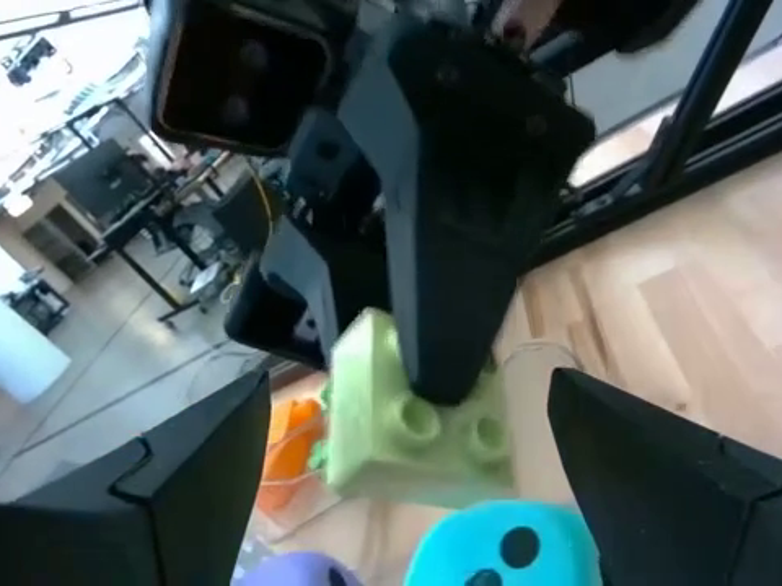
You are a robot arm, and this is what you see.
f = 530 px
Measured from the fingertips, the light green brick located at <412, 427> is 0.7 in away.
